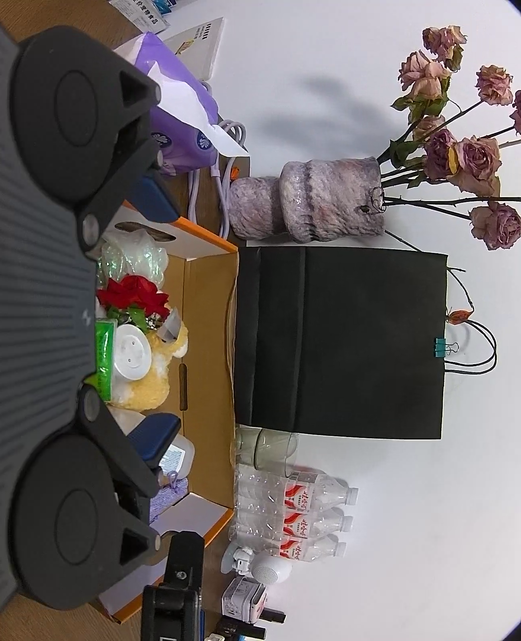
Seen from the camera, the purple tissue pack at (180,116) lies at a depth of 18 cm.
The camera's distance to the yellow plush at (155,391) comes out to 22 cm.
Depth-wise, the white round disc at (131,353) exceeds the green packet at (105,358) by 3 cm.
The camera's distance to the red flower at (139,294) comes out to 19 cm.
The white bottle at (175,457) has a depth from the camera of 23 cm.
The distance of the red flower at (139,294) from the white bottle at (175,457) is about 14 cm.
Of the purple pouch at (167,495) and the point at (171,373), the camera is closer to the purple pouch at (167,495).
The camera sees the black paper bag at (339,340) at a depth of 37 cm.
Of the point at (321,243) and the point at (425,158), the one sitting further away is the point at (321,243).
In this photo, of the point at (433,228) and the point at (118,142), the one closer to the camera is the point at (118,142).
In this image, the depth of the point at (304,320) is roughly 39 cm.
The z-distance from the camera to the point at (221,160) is 42 cm.
